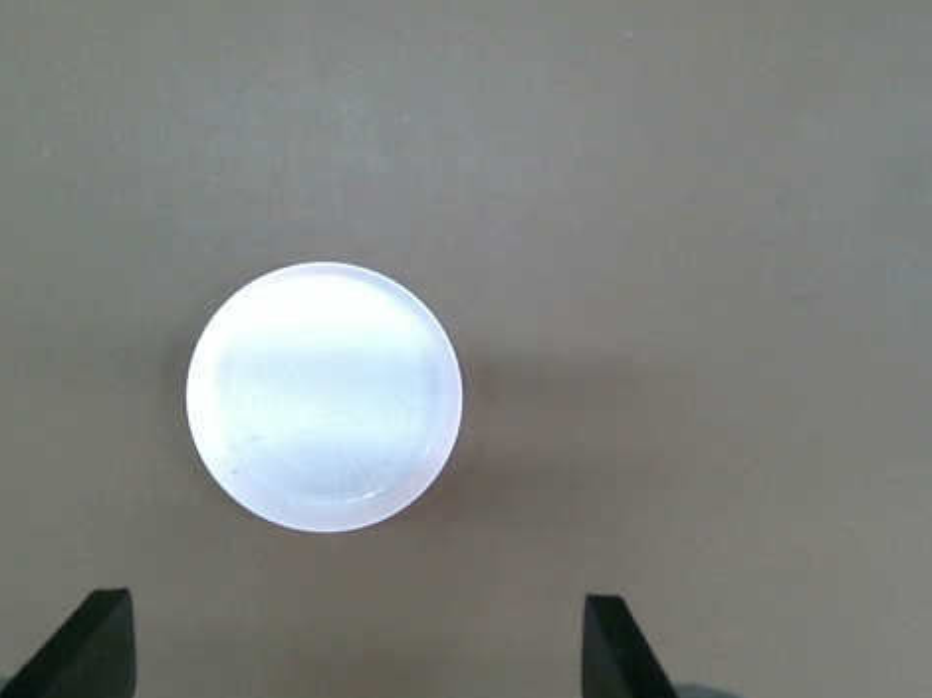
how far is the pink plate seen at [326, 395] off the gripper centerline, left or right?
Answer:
Left by 47 millimeters.
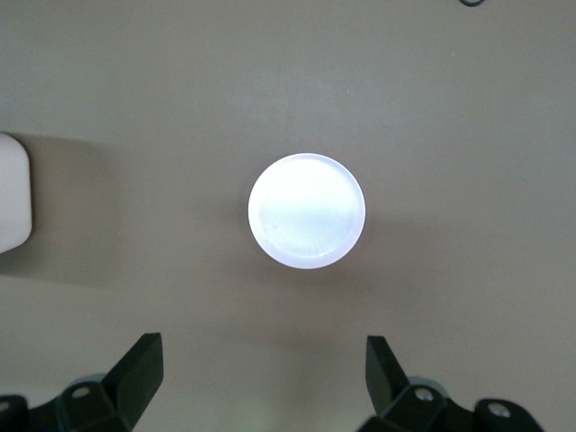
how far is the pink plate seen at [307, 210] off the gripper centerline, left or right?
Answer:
Right by 42 millimeters.
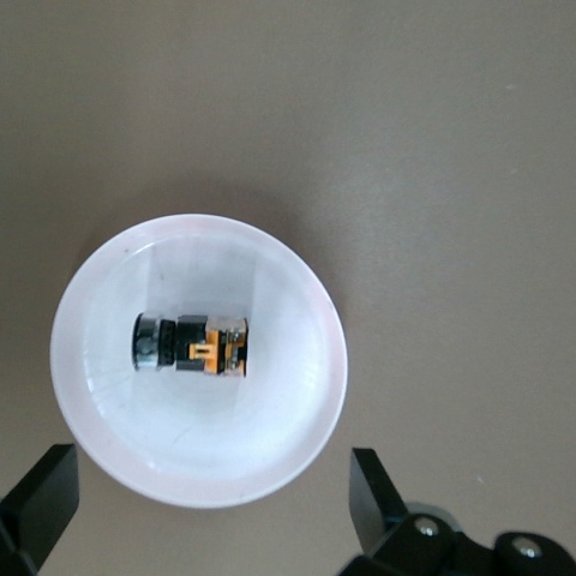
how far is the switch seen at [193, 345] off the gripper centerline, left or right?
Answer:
Left by 20 millimeters.
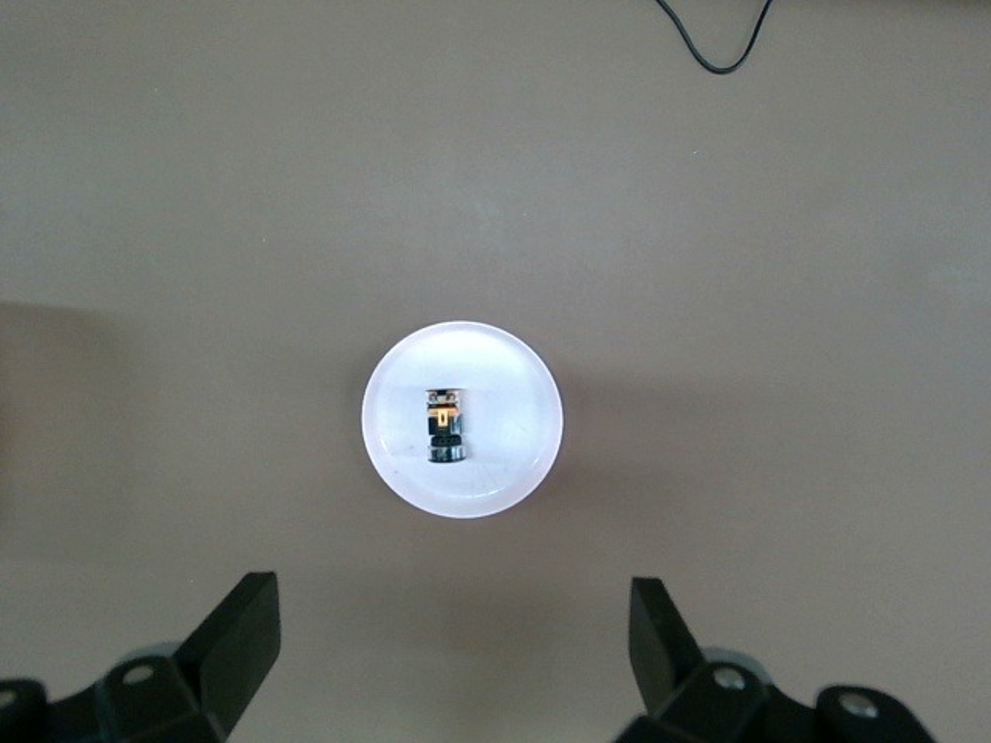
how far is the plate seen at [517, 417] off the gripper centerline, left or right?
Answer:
Right by 32 millimeters.
